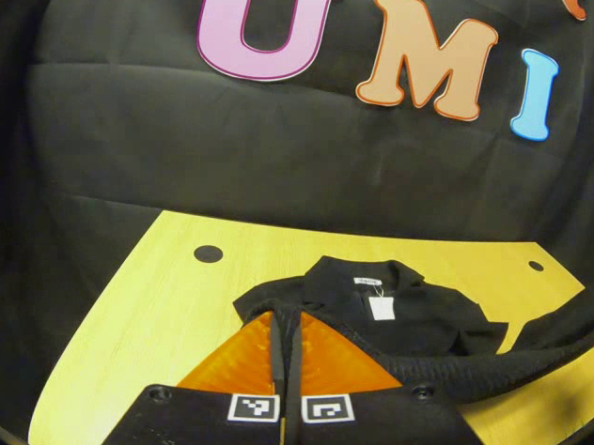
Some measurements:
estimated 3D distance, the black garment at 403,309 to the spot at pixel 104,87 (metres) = 0.756
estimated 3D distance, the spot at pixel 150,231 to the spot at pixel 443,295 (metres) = 0.518
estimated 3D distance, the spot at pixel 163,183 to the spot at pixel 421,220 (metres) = 0.639
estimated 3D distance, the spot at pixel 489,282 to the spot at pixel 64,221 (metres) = 1.055
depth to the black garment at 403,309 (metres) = 0.401
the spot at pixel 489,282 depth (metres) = 0.560
